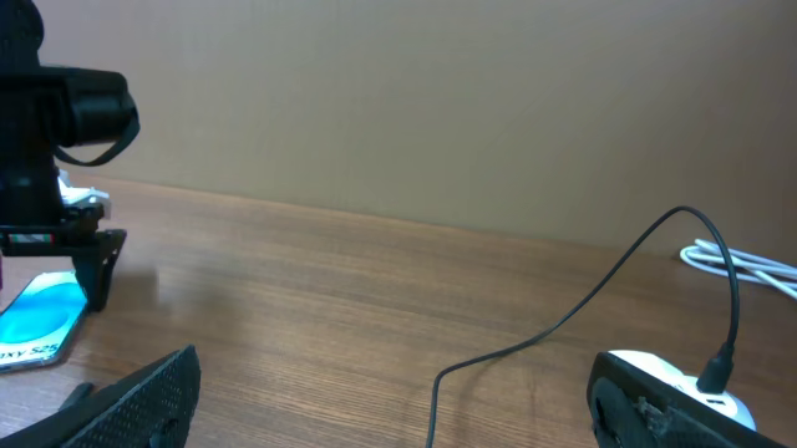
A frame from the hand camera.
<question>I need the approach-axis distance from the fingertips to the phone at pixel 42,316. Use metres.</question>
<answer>About 0.227 metres along the axis.</answer>
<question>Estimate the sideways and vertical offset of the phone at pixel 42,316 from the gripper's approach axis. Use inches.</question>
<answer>Move 12.9 inches left and 6.4 inches down.</answer>
